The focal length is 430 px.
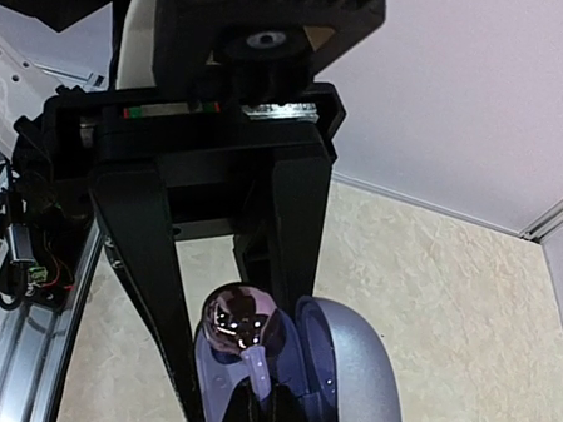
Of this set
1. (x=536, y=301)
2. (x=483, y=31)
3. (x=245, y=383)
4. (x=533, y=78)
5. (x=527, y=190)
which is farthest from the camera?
(x=527, y=190)

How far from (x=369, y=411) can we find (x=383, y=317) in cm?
41.8

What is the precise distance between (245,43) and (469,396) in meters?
0.529

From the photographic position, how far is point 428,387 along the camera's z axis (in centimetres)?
45.0

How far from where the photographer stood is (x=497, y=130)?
56.0 cm

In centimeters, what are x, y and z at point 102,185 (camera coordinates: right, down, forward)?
(-4.8, -0.6, 10.9)

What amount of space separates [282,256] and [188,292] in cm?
30.8

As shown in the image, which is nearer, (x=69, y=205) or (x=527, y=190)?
(x=69, y=205)

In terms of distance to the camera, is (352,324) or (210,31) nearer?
(210,31)

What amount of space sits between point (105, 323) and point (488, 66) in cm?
52.0

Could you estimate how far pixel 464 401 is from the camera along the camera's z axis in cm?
45.6

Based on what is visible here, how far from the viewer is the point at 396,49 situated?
46.9cm

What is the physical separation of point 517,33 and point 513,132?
0.555 ft

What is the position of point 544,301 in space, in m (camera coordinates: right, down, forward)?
(0.440, 0.156, 0.614)

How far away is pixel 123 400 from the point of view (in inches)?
12.97

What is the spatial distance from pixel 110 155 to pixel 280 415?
7.9 cm

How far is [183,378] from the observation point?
4.39 inches

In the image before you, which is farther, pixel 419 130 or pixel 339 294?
pixel 419 130

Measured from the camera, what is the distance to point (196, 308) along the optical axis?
0.403m

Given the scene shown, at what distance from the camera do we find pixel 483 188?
664mm

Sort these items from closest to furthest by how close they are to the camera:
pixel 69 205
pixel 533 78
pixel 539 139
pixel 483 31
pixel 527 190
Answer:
pixel 69 205, pixel 483 31, pixel 533 78, pixel 539 139, pixel 527 190

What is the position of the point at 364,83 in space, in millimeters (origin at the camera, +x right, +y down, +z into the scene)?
(105, -159, 513)

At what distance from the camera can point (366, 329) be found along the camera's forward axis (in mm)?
95
